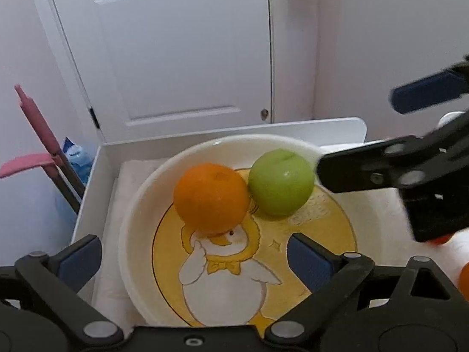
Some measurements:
**Question:** Quick one: the apple at 279,177 wider than 10 cm? Return a boolean.
**Answer:** False

**Question:** Is the orange at 211,199 slimmer than 10 cm? Return a boolean.
**Answer:** True

**Question:** Toward the orange at 211,199, how far does the white bowl at 237,153 need to go in each camera direction: left/right, up/down, forward/back? I need it in cm.
**Answer:** 2.7 left; 3.5 down; 6.6 back

